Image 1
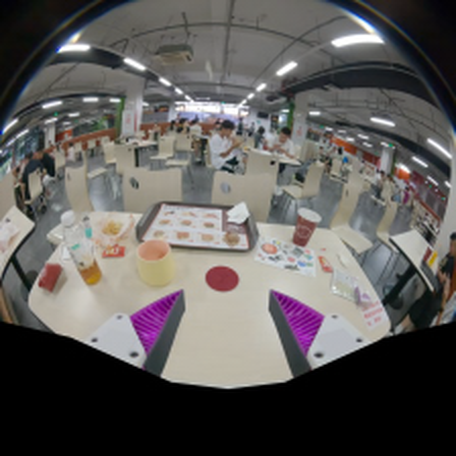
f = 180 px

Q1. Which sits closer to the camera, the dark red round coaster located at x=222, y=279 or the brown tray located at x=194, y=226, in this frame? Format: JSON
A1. {"estimate": "dark red round coaster"}

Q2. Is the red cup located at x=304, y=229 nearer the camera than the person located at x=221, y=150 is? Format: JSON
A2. {"estimate": true}

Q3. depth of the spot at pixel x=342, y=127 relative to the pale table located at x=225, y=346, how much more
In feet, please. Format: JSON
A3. {"estimate_ft": 18.0}

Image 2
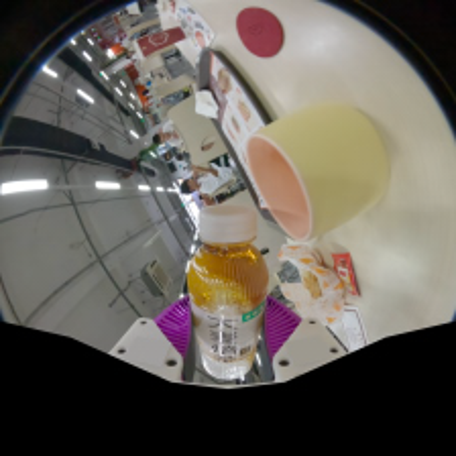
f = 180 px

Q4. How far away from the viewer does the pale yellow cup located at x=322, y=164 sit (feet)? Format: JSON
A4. {"estimate_ft": 0.3}

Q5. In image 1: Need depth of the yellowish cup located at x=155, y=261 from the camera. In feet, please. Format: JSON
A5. {"estimate_ft": 1.2}

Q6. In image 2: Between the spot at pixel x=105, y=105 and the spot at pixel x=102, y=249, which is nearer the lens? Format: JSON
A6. {"estimate": "spot at pixel x=102, y=249"}

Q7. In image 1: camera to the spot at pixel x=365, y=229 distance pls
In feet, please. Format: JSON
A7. {"estimate_ft": 8.9}

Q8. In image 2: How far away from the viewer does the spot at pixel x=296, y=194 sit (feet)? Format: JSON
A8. {"estimate_ft": 0.5}

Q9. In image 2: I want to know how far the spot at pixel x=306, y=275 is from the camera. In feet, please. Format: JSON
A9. {"estimate_ft": 1.1}

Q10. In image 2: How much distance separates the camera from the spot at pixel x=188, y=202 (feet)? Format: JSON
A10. {"estimate_ft": 25.7}

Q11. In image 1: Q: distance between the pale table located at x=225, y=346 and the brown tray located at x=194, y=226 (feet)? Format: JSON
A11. {"estimate_ft": 1.4}

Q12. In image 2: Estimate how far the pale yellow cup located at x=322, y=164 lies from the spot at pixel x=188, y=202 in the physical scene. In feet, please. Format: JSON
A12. {"estimate_ft": 26.4}

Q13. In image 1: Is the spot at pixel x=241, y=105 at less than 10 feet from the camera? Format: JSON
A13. {"estimate": false}

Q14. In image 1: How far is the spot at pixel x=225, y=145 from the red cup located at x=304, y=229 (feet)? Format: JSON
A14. {"estimate_ft": 7.4}

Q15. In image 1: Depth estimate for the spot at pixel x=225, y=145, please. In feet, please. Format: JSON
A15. {"estimate_ft": 8.0}

